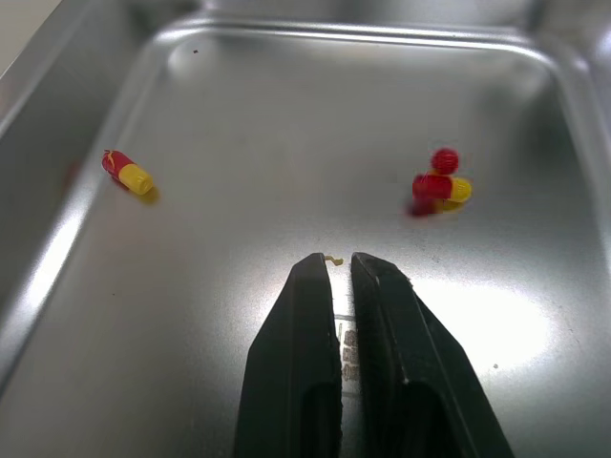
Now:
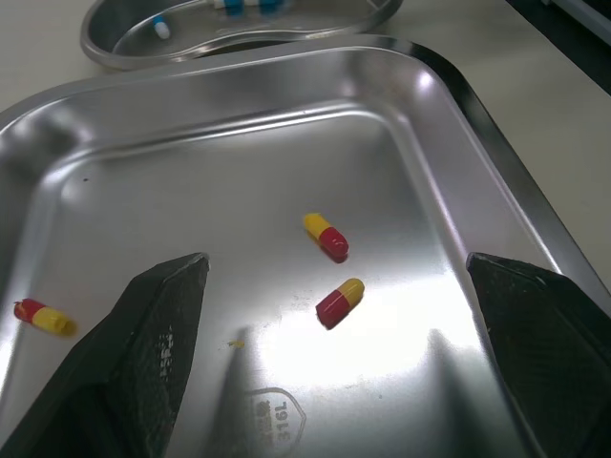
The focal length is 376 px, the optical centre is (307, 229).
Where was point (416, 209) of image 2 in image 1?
[573, 174]
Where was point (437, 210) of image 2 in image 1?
[602, 181]
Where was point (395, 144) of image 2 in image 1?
[561, 95]
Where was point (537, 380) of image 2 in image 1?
on the gripper
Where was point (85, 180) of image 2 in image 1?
[195, 52]
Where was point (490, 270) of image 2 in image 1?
on the gripper
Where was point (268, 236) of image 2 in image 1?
[388, 157]
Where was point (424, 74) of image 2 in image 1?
out of view
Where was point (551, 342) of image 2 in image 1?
on the gripper
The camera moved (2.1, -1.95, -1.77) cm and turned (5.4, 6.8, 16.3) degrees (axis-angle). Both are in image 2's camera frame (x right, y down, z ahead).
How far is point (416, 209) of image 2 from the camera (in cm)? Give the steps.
In image 1: (573, 174)
Lens distortion: small
With the camera's turn undone = (573, 174) rotated by (-5.4, -6.8, -16.3) degrees = (489, 152)
Parallax in x = 489 − 416 = 73 px
Pixels from centre = 489 − 307 = 182 px
Depth = (focal length × move right − pixels from centre × move ahead) ÷ parallax = (376 × 2.1 − 182 × (-1.77)) ÷ 73 = (789.6 − (-322.14)) ÷ 73 = 1111.74 ÷ 73 = 15.2 cm
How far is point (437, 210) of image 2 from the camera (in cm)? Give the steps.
In image 1: (602, 181)
Lens distortion: small
With the camera's turn undone = (602, 181) rotated by (-5.4, -6.8, -16.3) degrees = (515, 151)
Parallax in x = 515 − 437 = 78 px
Pixels from centre = 515 − 307 = 208 px
Depth = (focal length × move right − pixels from centre × move ahead) ÷ parallax = (376 × 2.1 − 208 × (-1.77)) ÷ 78 = (789.6 − (-368.16)) ÷ 78 = 1157.76 ÷ 78 = 14.8 cm
